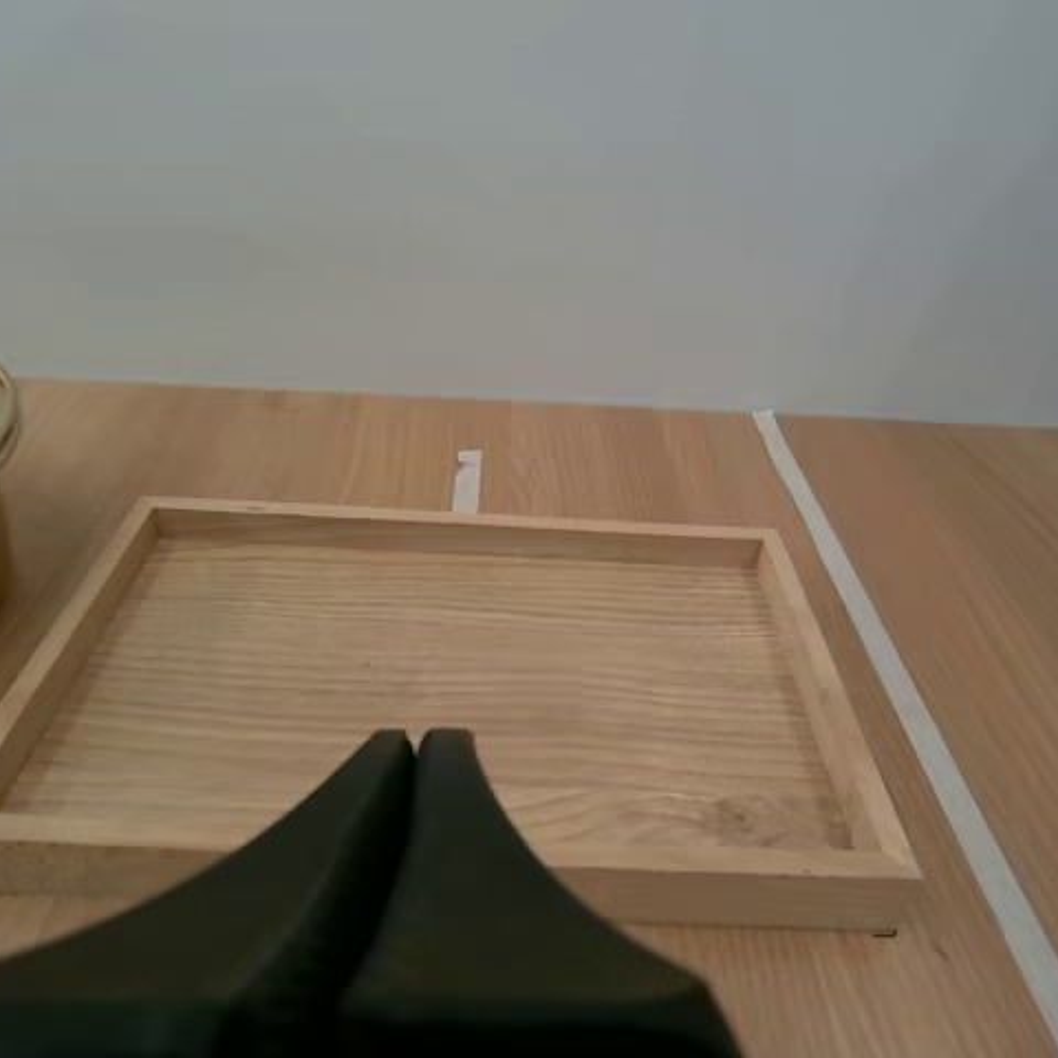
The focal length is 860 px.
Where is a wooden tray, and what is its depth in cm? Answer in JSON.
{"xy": [640, 677], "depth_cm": 29.8}
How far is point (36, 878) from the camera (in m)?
0.225
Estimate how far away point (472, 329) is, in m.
0.458
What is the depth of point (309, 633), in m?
0.307
